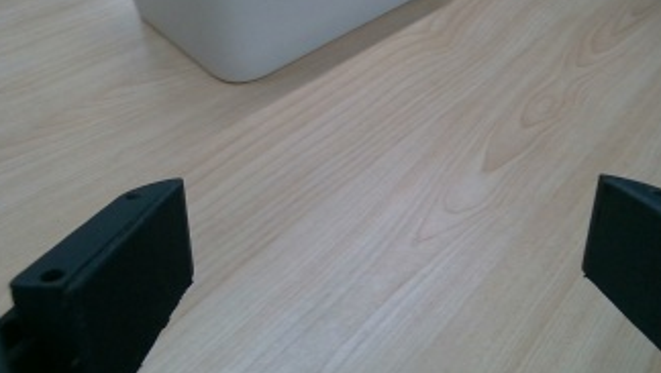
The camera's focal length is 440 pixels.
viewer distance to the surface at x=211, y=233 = 24.7 cm
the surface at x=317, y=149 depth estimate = 28.7 cm
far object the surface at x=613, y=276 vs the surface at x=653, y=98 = The surface at x=653, y=98
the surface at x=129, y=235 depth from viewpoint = 7.3 cm
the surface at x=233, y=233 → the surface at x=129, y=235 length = 17.6 cm
